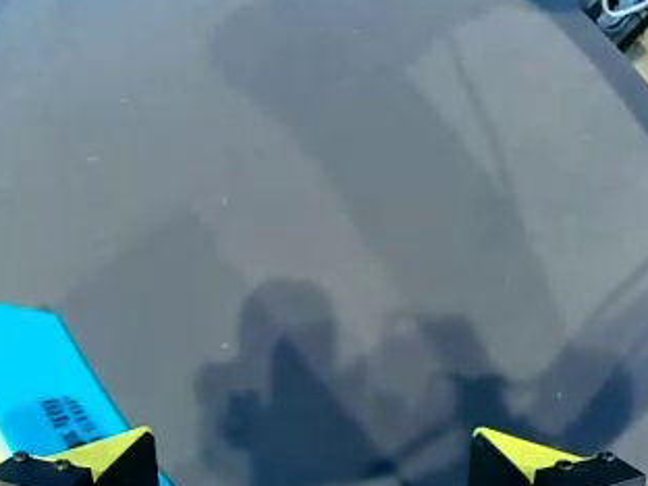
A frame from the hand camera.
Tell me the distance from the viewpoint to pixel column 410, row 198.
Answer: 34.6 cm
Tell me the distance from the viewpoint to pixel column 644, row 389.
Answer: 31.6 cm
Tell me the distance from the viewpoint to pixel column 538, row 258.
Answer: 34.0 cm
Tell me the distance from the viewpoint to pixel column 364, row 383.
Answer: 31.1 cm
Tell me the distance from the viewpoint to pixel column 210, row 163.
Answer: 34.6 cm
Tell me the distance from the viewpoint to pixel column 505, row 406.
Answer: 31.0 cm
